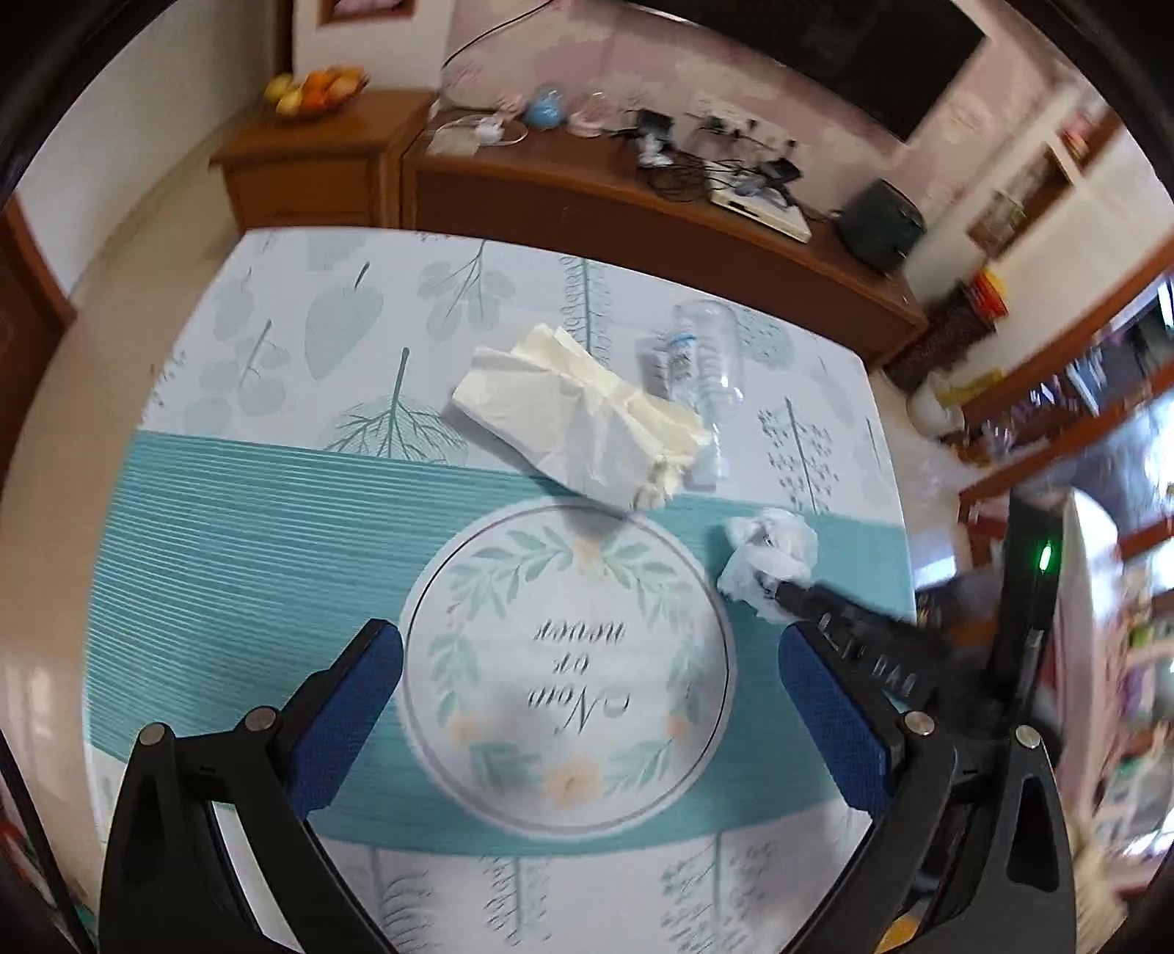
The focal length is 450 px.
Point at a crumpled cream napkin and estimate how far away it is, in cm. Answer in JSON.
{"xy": [579, 418], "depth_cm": 23.8}
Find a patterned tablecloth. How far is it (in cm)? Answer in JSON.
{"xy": [243, 529], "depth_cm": 21.0}
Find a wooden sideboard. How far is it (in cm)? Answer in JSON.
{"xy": [557, 191], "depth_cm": 92.6}
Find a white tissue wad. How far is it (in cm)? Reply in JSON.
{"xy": [771, 557], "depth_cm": 25.4}
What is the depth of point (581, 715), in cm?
22.8
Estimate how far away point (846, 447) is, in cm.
36.4
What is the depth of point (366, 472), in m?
0.24
